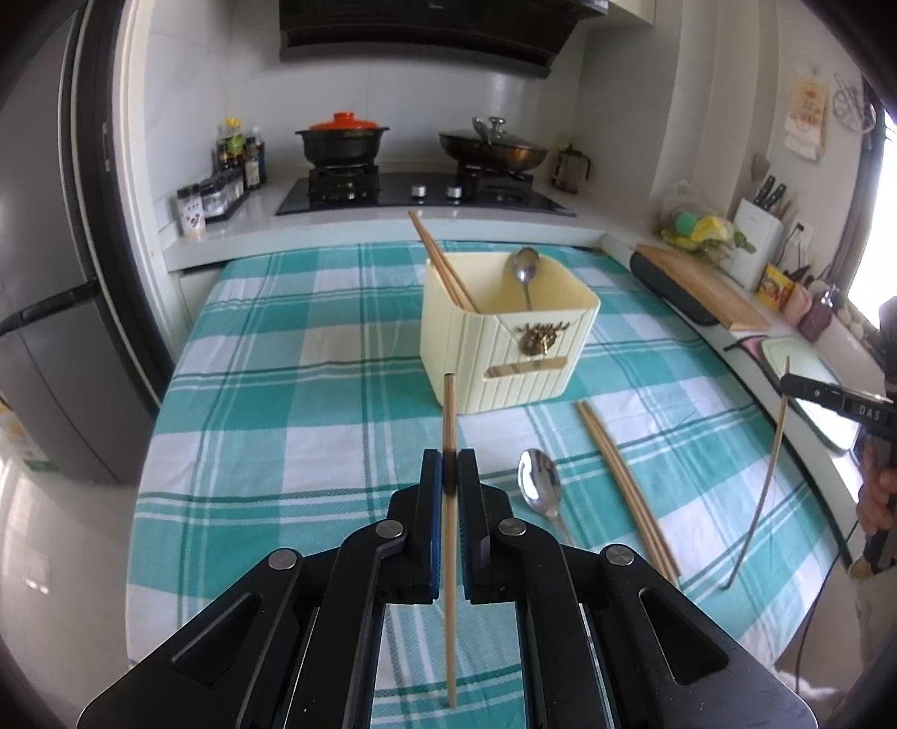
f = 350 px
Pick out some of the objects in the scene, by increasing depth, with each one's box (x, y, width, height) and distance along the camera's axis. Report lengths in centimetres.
1. metal spoon: [517, 448, 57, 97]; 28.4 cm
2. cream plastic box: [420, 252, 180, 162]; 31.1 cm
3. metal spoon: [513, 247, 26, 64]; 38.3 cm
4. seasoning jar: [177, 184, 29, 52]; 49.8 cm
5. wooden cutting board: [636, 244, 134, 87]; 55.6 cm
6. seasoning jar: [201, 176, 28, 42]; 57.9 cm
7. seasoning jar: [226, 169, 17, 35]; 66.2 cm
8. black pot: [295, 127, 94, 39]; 67.1 cm
9. black pot: [439, 117, 109, 56]; 71.7 cm
10. black gas stove: [276, 165, 299, 51]; 72.8 cm
11. glass kettle: [551, 144, 40, 50]; 103.0 cm

